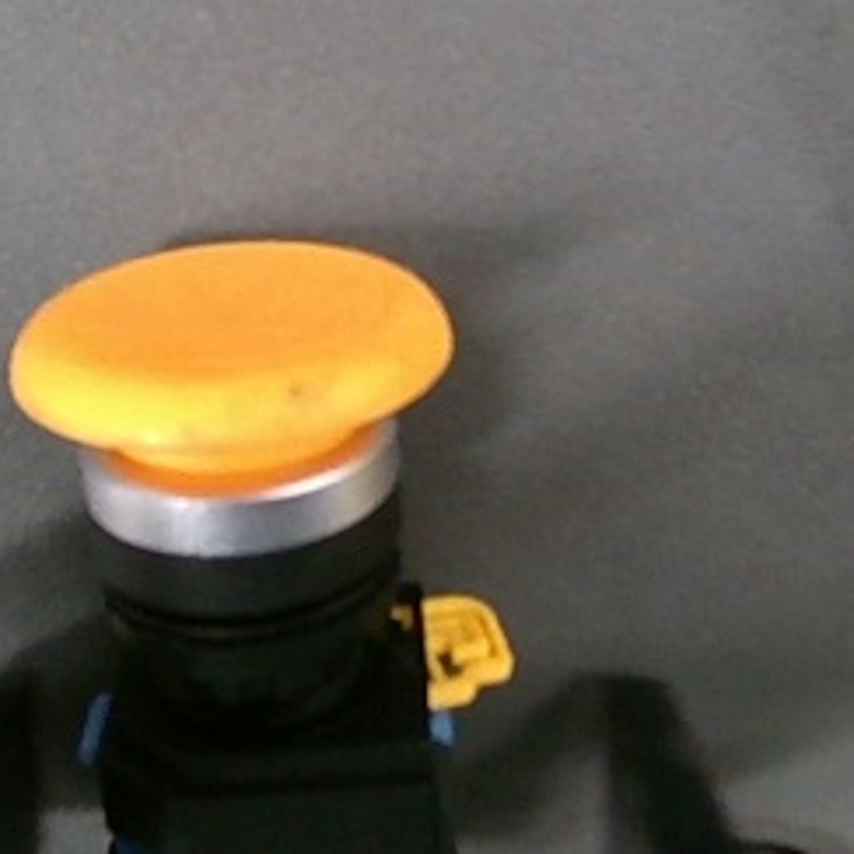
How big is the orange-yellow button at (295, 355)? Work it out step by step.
True span ≈ 3.9 cm
Endpoints: (11, 383), (450, 341)
Span in pixels = √((450 − 11)² + (383 − 341)²) = 441 px
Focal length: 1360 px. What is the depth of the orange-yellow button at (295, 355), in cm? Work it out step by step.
Distance from the camera = focal length × true span ÷ span in pixels = 1360 × 3.9 ÷ 441 = 12.0 cm
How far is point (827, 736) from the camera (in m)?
0.159
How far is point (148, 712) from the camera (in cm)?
13.0
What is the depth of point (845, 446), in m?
0.148
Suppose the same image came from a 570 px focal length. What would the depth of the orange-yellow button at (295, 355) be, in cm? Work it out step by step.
Distance from the camera = focal length × true span ÷ span in pixels = 570 × 3.9 ÷ 441 = 5.0 cm
